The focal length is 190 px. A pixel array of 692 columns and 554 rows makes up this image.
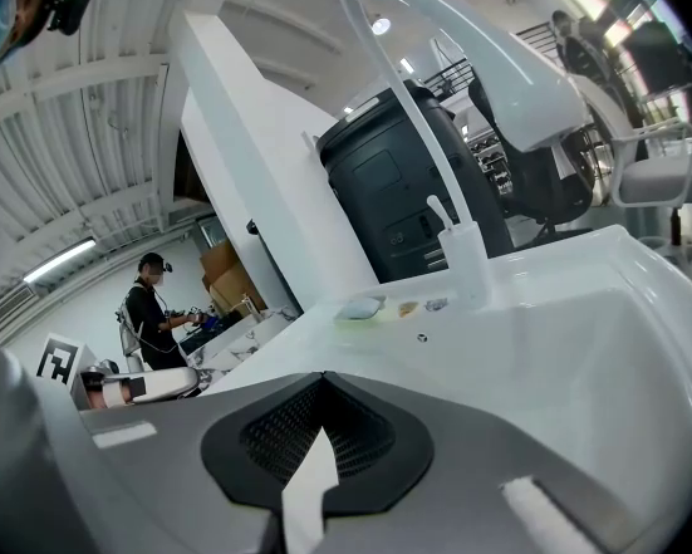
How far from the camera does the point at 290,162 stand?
56.0cm

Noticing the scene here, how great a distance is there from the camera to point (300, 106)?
1.992m

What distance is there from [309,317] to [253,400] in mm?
472

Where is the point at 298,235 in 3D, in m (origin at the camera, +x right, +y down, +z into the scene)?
(-0.139, -0.123, 0.542)

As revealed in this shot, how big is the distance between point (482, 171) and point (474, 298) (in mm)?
596

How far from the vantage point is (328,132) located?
584 millimetres

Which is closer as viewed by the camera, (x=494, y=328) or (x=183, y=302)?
(x=494, y=328)

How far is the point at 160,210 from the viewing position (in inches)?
78.31

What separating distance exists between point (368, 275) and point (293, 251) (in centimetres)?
29.5

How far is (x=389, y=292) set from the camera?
405 millimetres

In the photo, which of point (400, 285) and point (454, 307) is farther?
point (400, 285)

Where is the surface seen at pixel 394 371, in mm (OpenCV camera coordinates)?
(95, 178, 336)

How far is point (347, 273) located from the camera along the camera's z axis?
0.630 metres

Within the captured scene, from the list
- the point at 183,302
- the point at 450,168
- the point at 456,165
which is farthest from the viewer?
the point at 183,302

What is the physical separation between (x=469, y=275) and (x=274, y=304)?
138.1 cm

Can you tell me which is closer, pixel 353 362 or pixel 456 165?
pixel 353 362

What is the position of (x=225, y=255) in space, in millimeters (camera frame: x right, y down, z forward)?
(-948, -176, 1325)

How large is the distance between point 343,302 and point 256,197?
0.444 metres

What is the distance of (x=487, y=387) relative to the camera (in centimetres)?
22.6

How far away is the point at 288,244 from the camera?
581 mm

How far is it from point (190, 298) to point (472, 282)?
3.768m

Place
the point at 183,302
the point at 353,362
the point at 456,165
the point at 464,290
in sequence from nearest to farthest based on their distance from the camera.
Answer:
the point at 464,290 < the point at 353,362 < the point at 456,165 < the point at 183,302

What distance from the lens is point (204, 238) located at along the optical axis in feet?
6.098
